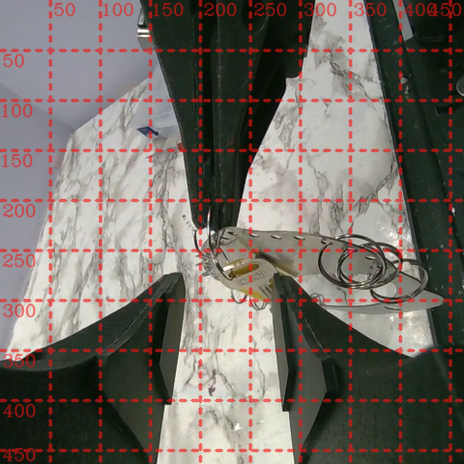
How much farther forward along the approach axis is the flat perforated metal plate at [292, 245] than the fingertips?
11 millimetres.
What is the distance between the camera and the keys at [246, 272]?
153 millimetres.
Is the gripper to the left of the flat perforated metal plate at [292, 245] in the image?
Yes.
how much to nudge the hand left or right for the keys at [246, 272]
Right: 8 millimetres.
